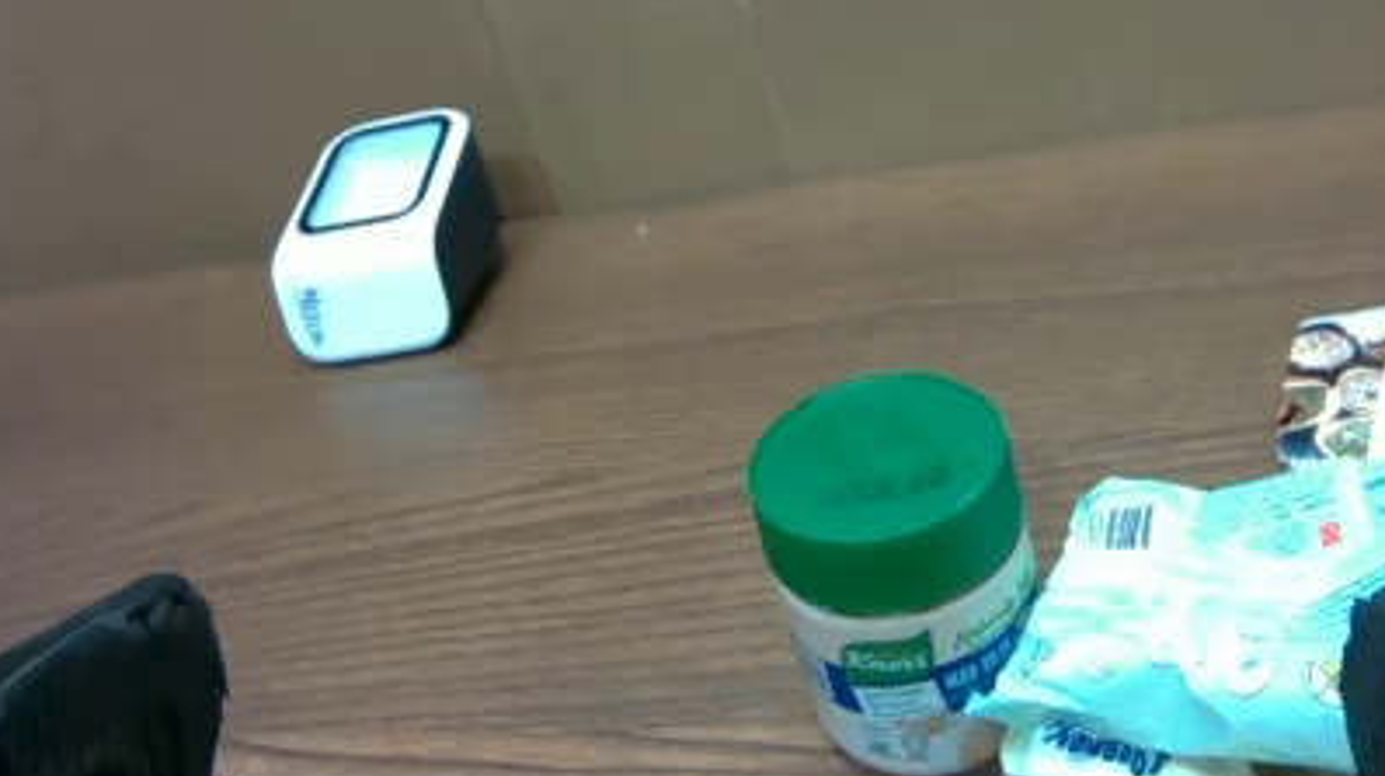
Q: Determine whether the green-lidded jar located at (882, 474) is wider than 20 mm.
A: yes
Q: Give me the range from the camera to the packet located at (1177, 648). [mm] A rough figure will do.
A: about 241 mm
Q: Report the longest visible dimension of the green-lidded jar located at (882, 474). [mm] A rough figure will do.
A: about 100 mm
Q: Please report the distance between the lens and the green-lidded jar located at (882, 474). [mm] A rough figure will do.
A: about 271 mm
